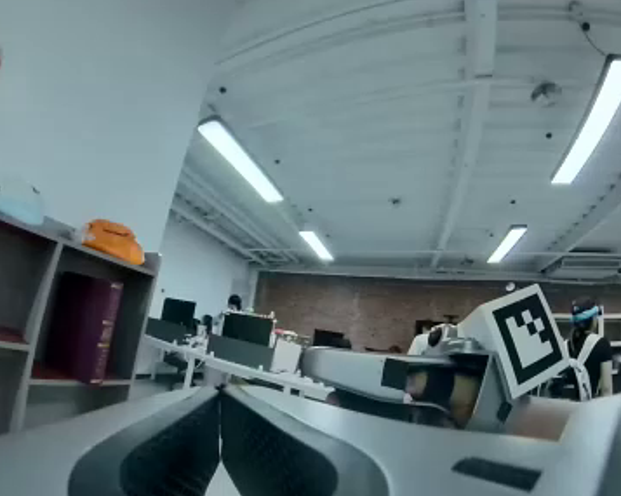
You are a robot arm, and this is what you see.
Figure out the depth difference between the surface at (437, 256) and the closer surface at (360, 32)
A: 1519 millimeters
B: 3297 millimeters
C: 15526 millimeters
D: 7155 millimeters
Answer:
B
Depth to the book seen at (87, 326), please.
A: 391 millimeters
B: 848 millimeters
Answer:
A
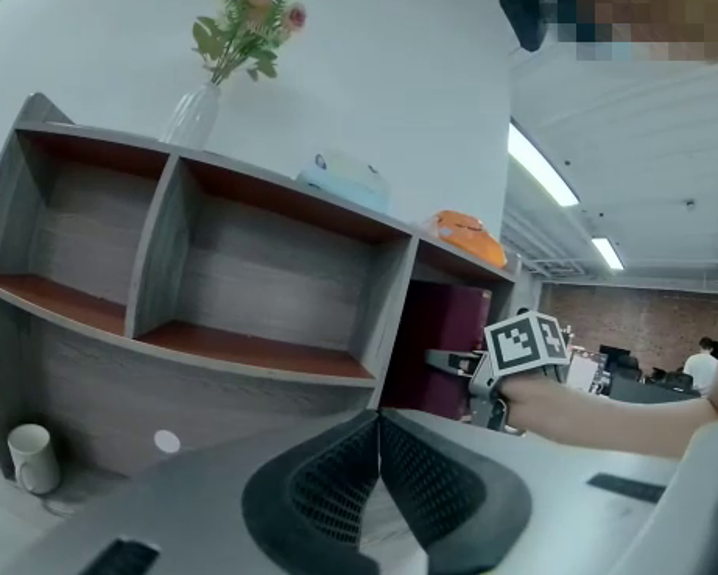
Figure out the depth difference between the surface at (324, 86) and the closer surface at (374, 370)
A: 28 millimeters
B: 60 millimeters
Answer:
B
Depth to the book seen at (425, 342), please.
A: 657 millimeters
B: 1129 millimeters
C: 383 millimeters
Answer:
C
